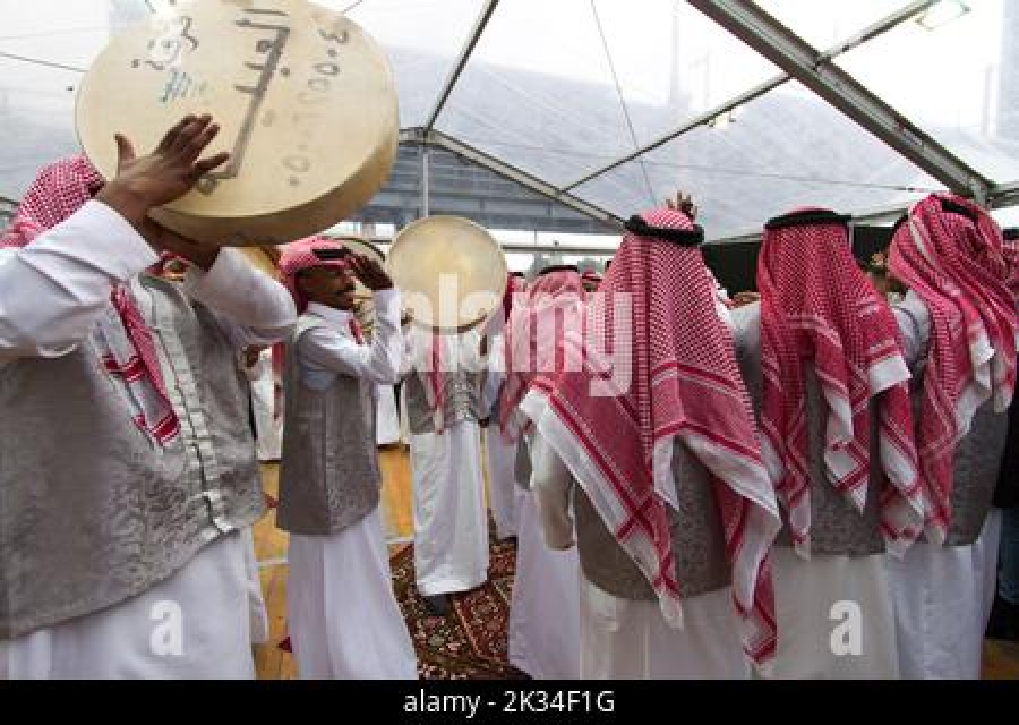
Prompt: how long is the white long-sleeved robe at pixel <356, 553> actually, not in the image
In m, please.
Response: It measures roughly 1.20 meters.

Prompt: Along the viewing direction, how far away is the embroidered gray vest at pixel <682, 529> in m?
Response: I'd estimate 1.66 meters.

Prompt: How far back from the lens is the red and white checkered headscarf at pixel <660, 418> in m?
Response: Maybe 1.56 meters.

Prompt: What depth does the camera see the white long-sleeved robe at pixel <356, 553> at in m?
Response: The depth is 2.38 meters.

